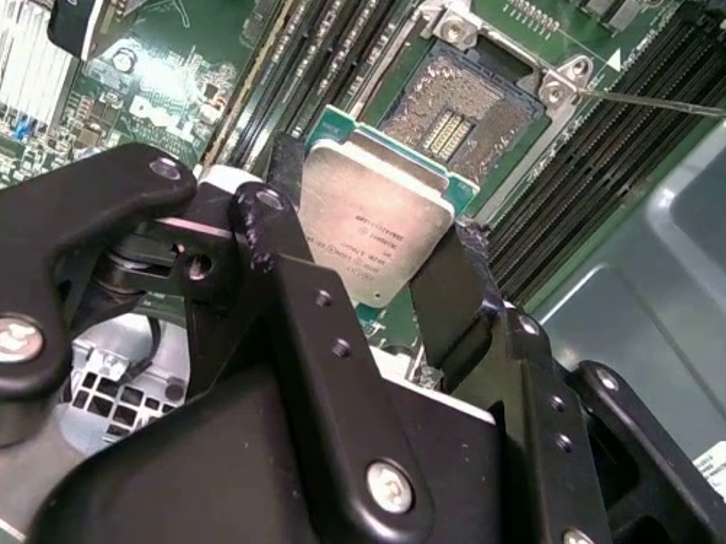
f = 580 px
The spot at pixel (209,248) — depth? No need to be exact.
around 10 cm
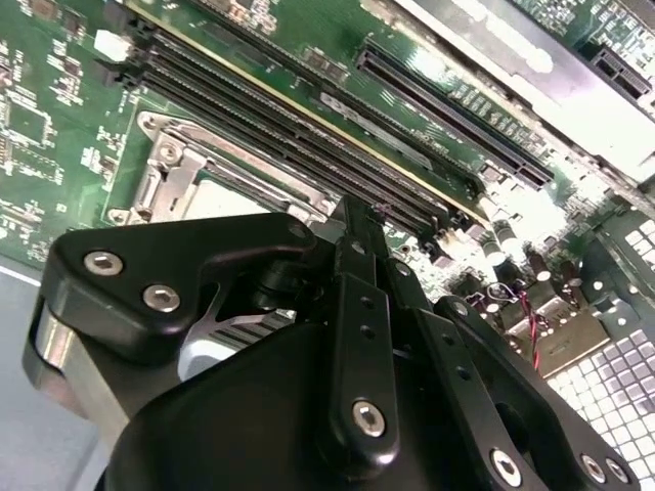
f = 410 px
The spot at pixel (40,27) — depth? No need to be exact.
around 15 cm
